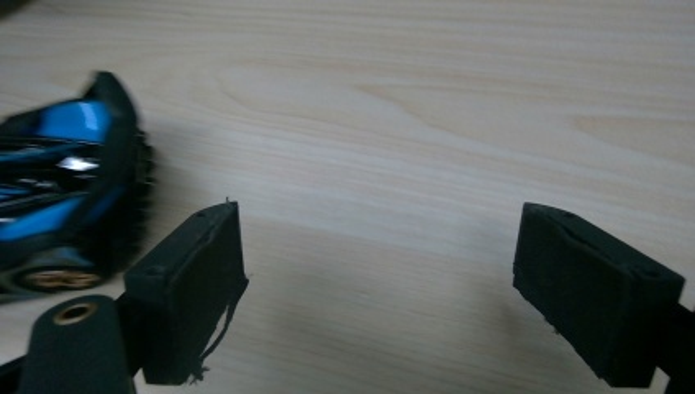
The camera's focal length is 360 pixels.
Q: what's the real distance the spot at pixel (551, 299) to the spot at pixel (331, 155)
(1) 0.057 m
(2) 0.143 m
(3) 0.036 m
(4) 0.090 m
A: 4
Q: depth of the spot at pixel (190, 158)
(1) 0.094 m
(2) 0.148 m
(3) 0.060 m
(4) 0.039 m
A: 2
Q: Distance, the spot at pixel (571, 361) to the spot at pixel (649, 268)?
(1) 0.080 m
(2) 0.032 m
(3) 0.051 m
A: 3
